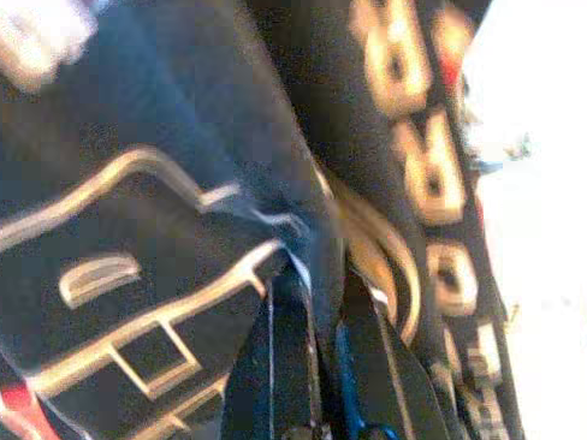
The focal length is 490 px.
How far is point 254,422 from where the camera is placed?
0.07 metres

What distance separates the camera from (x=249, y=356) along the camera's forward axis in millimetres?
75

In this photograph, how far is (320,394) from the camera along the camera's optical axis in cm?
7.3

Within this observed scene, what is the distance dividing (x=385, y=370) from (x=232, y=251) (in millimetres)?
43

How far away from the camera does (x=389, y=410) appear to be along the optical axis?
68 millimetres

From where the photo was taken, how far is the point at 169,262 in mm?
106

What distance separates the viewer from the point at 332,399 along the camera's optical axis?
0.07m

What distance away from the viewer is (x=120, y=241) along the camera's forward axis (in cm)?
9.9

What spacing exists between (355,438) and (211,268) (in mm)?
52

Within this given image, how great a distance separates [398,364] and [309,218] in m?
0.03

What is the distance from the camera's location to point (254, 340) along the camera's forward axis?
0.251 feet

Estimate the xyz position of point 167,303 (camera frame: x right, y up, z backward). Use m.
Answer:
(-0.029, -0.019, -0.111)

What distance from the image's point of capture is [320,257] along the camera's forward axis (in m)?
0.08

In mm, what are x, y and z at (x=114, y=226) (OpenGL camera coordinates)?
(-36, -1, -97)

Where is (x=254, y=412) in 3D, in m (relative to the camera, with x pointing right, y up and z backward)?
(-0.005, -0.027, -0.068)
